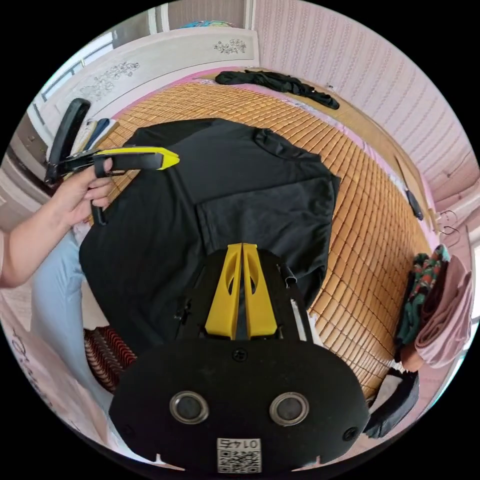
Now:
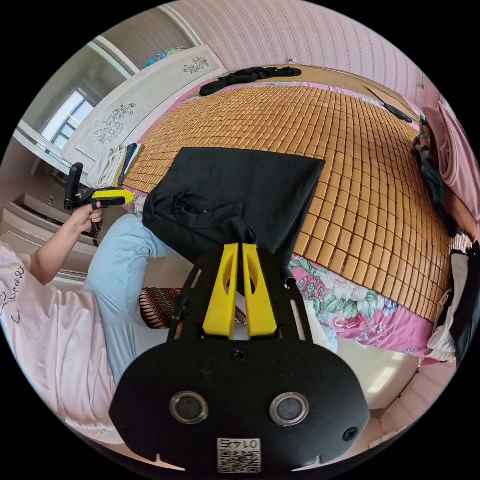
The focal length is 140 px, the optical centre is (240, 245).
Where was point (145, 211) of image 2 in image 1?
[83, 251]
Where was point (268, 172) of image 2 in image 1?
hidden
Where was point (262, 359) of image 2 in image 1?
on the gripper
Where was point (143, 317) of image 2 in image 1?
[91, 371]
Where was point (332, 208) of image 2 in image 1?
hidden
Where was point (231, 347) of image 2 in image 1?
on the gripper
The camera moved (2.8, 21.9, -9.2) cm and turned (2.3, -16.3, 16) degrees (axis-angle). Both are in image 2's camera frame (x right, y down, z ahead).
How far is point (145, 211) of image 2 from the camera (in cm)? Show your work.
Match in image 1: (83, 251)
Lens distortion: too large to triangulate
Depth by eye ≈ 37.6 cm
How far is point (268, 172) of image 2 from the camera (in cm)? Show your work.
Match in image 1: hidden, so can't triangulate
Depth by eye ≈ 26.8 cm
